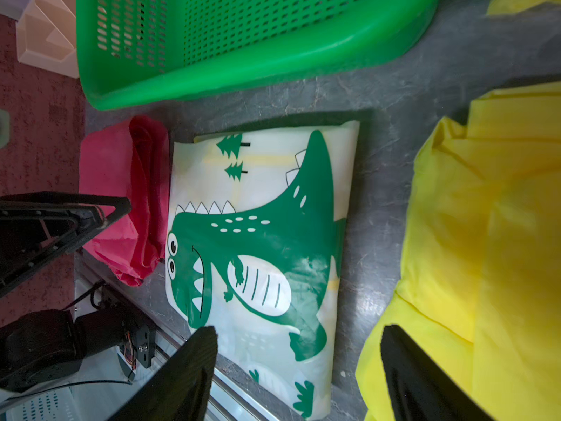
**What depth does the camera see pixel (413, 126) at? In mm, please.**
163 mm

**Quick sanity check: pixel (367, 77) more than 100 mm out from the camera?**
yes

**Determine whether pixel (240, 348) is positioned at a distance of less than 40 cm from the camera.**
yes

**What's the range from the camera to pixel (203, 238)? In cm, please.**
24.2 cm

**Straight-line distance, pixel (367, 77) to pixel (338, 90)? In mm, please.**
25 mm

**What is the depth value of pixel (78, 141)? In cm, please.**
61.2 cm

